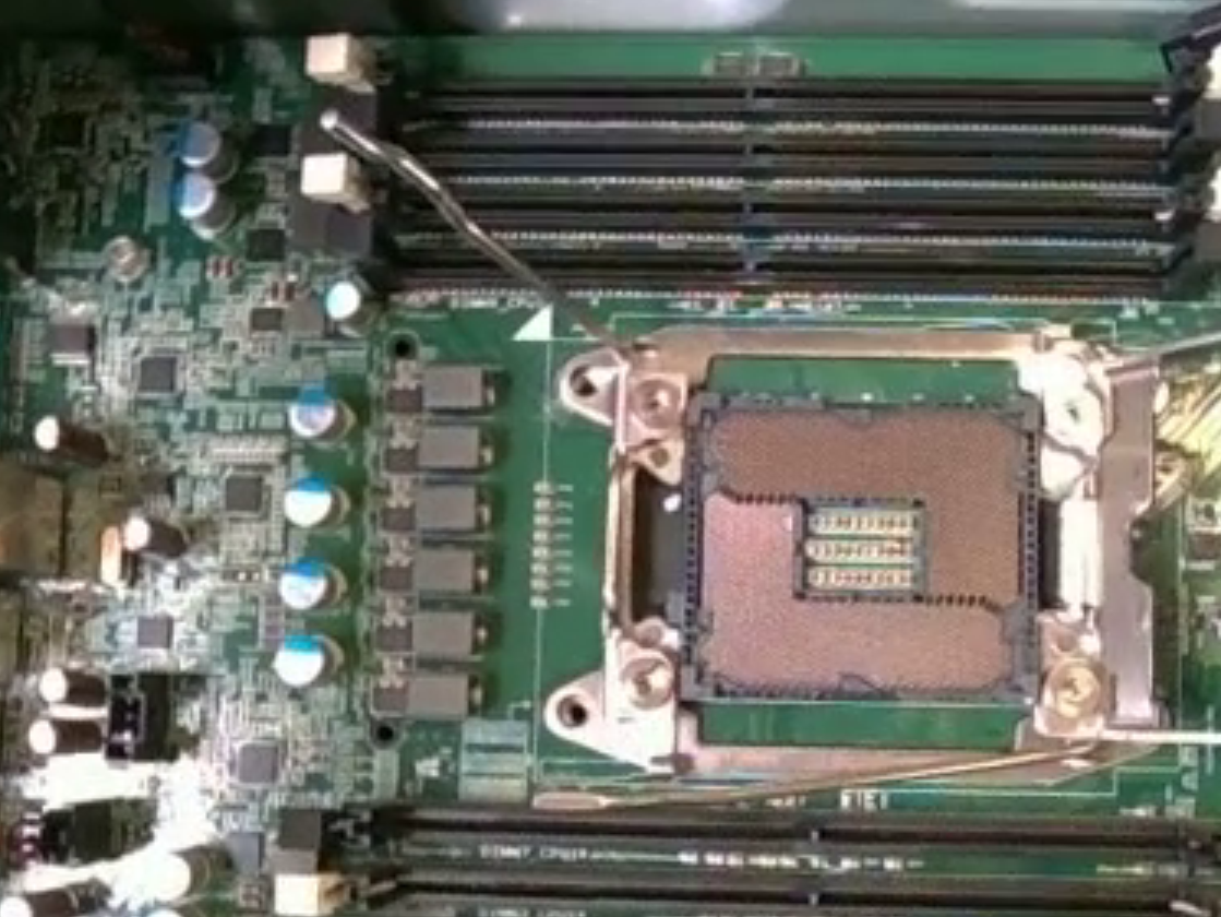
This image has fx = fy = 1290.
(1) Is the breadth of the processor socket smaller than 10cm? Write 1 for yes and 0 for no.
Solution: 1
